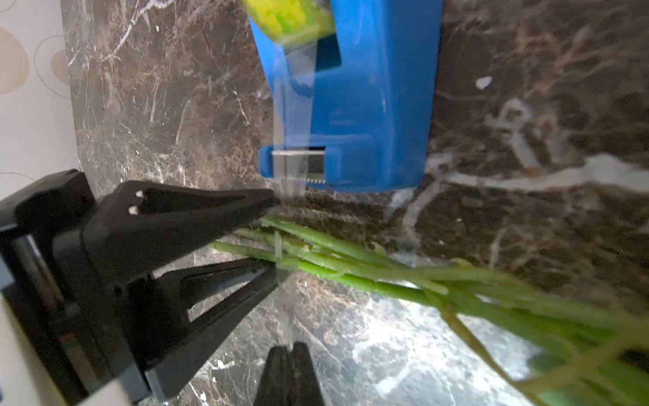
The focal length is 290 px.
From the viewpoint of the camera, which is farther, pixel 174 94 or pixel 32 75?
pixel 32 75

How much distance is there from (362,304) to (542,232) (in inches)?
2.90

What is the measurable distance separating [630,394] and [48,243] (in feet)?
0.589

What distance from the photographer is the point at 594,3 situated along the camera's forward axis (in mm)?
83

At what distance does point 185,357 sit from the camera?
0.121m

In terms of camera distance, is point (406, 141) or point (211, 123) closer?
point (406, 141)

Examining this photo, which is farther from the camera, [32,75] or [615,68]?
[32,75]

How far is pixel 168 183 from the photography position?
0.821 ft

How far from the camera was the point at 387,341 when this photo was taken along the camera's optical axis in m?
0.136

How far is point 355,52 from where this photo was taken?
0.285 ft

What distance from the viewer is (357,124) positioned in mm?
97

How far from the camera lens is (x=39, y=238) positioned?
0.090m

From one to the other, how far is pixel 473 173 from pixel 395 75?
0.140ft

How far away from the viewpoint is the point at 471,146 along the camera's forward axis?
105mm

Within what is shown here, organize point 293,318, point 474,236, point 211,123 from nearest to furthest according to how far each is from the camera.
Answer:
point 474,236 → point 293,318 → point 211,123

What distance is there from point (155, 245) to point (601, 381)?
140 mm

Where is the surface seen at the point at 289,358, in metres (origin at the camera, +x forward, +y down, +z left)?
(0.084, 0.041, 0.011)

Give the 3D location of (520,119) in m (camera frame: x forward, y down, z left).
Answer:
(0.096, -0.024, -0.059)

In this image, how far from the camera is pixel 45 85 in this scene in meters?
0.457

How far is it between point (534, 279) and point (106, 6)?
42.4cm

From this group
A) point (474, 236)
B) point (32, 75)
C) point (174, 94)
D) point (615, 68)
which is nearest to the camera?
point (615, 68)

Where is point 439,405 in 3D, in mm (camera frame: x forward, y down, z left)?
(126, 75, -45)

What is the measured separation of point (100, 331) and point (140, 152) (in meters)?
0.233
